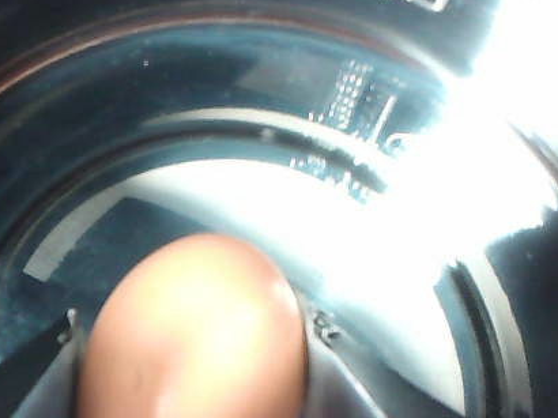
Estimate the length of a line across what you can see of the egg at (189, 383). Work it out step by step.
True span ~ 4.0 cm
Edge pixels: (79, 383), (305, 383)
Span in pixels = 305 - 79 = 226 px
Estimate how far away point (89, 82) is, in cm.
14.5
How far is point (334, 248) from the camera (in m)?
0.167
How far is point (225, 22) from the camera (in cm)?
13.6
